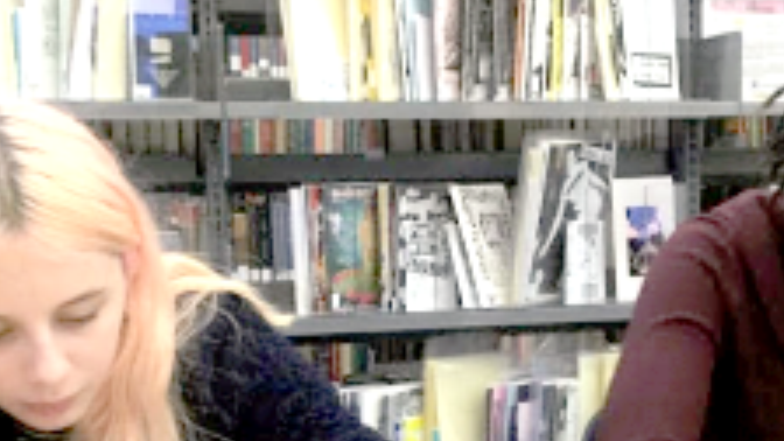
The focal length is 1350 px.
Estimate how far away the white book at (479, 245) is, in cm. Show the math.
Endpoints: (479, 183), (481, 306)
Actual size ~ 25.7 cm
Size in pixels = sqrt((481 - 479)**2 + (306 - 183)**2) = 123 px
Depth = focal length * actual size / size in pixels = 1350 * 25.7 / 123 = 282.1 cm
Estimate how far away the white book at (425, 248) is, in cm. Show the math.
Endpoints: (414, 186), (428, 312)
Actual size ~ 26.2 cm
Size in pixels = sqrt((428 - 414)**2 + (312 - 186)**2) = 127 px
Depth = focal length * actual size / size in pixels = 1350 * 26.2 / 127 = 278.5 cm
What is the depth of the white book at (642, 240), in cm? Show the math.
Endpoints: (632, 177), (632, 301)
Actual size ~ 26.4 cm
Size in pixels = 301 - 177 = 124 px
Depth = focal length * actual size / size in pixels = 1350 * 26.4 / 124 = 287.4 cm
